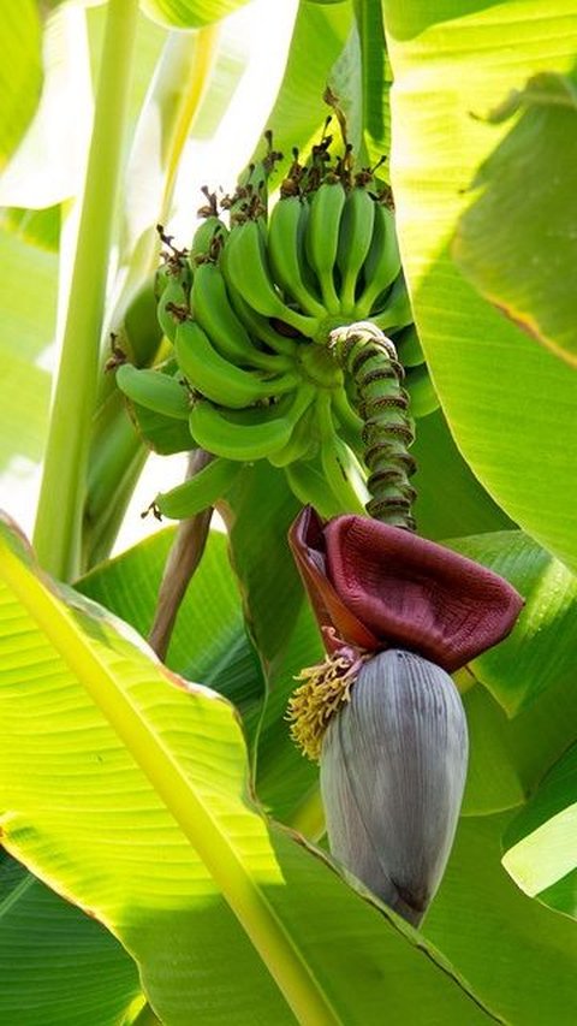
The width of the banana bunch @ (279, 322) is 0.38 meters.
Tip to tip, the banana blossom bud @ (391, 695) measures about 0.34 meters.
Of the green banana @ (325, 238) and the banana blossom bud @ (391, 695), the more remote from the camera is the green banana.
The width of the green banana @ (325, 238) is 0.04 meters.
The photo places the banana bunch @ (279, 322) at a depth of 2.71 meters.
